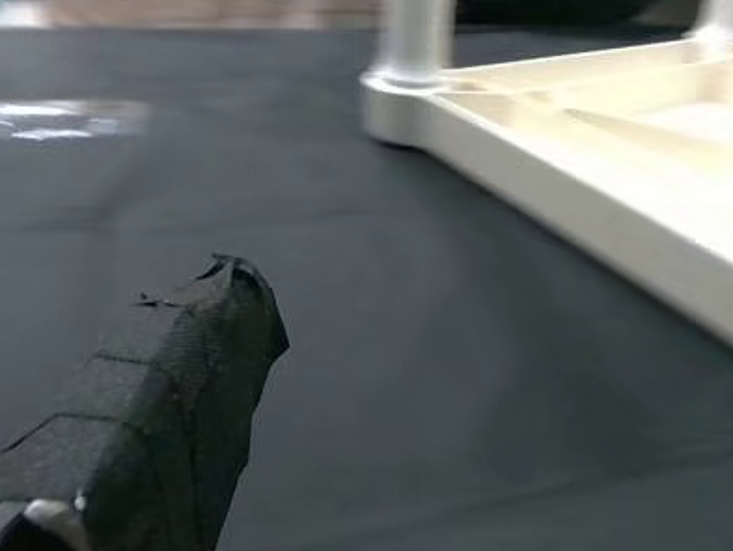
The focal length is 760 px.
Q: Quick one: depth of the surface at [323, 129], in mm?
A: 485 mm.
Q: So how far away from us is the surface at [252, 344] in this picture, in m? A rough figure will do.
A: Around 0.10 m.
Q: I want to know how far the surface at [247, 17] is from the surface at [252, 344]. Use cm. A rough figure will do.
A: It comes to 100 cm.
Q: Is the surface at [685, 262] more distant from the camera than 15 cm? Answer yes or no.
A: yes
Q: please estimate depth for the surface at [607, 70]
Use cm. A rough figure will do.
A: Roughly 55 cm.
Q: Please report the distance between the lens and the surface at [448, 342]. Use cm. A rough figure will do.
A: I'd estimate 30 cm.
